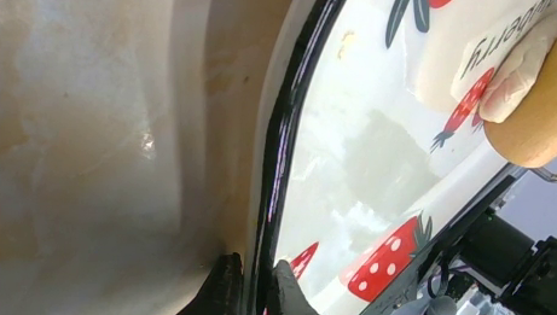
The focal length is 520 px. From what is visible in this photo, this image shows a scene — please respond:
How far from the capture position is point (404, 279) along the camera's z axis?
44.4 cm

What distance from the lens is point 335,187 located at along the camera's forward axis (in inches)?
6.87

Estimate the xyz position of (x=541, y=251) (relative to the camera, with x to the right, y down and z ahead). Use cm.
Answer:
(26.6, 9.6, 53.4)

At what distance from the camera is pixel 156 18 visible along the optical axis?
0.07 meters

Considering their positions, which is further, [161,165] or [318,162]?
[318,162]

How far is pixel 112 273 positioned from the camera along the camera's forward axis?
105 mm

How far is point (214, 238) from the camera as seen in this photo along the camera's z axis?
13.0 cm

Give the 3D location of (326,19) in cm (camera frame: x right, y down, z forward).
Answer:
(0.9, -2.7, 10.6)

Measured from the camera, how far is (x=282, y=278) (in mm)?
123

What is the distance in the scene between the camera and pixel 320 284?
0.24 m

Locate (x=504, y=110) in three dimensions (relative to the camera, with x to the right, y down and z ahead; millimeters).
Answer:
(105, -22, 252)

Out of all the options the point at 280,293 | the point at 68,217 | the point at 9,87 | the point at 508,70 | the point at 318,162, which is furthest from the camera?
the point at 508,70

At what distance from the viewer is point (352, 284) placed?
0.970ft

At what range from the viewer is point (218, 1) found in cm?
8.3

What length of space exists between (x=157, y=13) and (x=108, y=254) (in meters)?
0.05

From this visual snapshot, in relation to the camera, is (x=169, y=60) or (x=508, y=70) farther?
(x=508, y=70)

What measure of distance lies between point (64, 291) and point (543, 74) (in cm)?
22.4

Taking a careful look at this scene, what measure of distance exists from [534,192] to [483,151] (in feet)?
1.82

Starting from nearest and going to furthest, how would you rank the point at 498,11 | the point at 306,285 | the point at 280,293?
the point at 280,293 < the point at 498,11 < the point at 306,285

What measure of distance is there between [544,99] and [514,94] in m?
0.01

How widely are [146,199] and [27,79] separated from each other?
4.0 centimetres

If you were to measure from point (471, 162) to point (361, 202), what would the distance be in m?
0.17

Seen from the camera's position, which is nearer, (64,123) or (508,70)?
(64,123)
